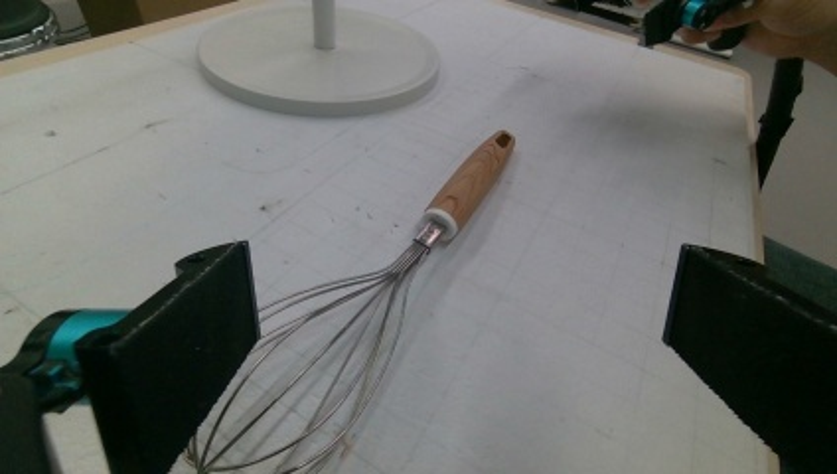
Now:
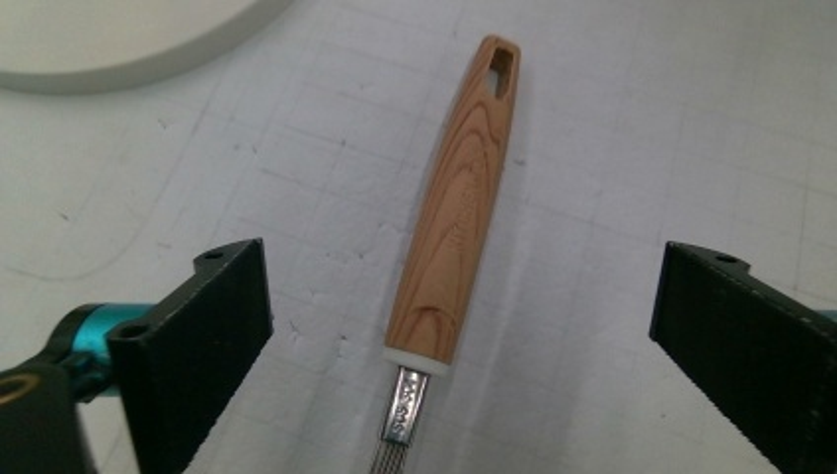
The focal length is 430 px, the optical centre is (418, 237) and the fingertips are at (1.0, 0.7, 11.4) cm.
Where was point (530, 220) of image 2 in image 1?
[510, 204]
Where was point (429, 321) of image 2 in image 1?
[451, 201]
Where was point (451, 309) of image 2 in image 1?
[463, 202]
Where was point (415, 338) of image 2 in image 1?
[443, 205]
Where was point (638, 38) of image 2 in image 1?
[579, 153]
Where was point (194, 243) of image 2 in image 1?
[323, 173]
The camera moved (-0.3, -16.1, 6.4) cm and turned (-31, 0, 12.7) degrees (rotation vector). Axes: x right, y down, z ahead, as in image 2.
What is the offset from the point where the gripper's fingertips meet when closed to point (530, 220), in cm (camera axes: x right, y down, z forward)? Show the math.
Same point in image 1: (510, 204)
Lens distortion: small
Without the rotation = (510, 204) rotated by (31, 0, -12.7) degrees = (490, -93)
Shift in y = -93 - 220 = -313 px
Pixels from centre = -93 - 237 = -330 px
Depth = (focal length * move down - pixels from centre * move ahead) / shift = (430 * (-16.1) - (-330) * 6.4) / (-313) = (-6923 - (-2112)) / (-313) = -4811 / (-313) = 15.4 cm
Right of the camera = (x - centre x) * depth / focal length = (530 - 418) * 15.4 / 430 = 4.0 cm
Down from the camera = (y - centre y) * depth / focal length = (220 - 237) * 15.4 / 430 = -0.6 cm
From the fingertips = (right, down, depth) - fingertips = (4.0, -0.6, 15.4) - (1.0, 0.7, 11.4) = (3.0, -1.3, 4.0) cm
Between the fingers? no
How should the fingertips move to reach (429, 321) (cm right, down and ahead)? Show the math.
Same point in image 1: (451, 201)
Lens distortion: small
Without the rotation = (451, 201) rotated by (31, 0, -12.7) degrees = (418, -80)
Shift in y = -80 - 321 = -401 px
Pixels from centre = -80 - 237 = -317 px
Depth = (focal length * move down - pixels from centre * move ahead) / shift = (430 * (-16.1) - (-317) * 6.4) / (-401) = (-6923 - (-2028.8)) / (-401) = -4894.2 / (-401) = 12.2 cm
Right of the camera = (x - centre x) * depth / focal length = (429 - 418) * 12.2 / 430 = 0.3 cm
Down from the camera = (y - centre y) * depth / focal length = (321 - 237) * 12.2 / 430 = 2.4 cm
From the fingertips = (right, down, depth) - fingertips = (0.3, 2.4, 12.2) - (1.0, 0.7, 11.4) = (-0.7, 1.7, 0.8) cm
Between the fingers? no
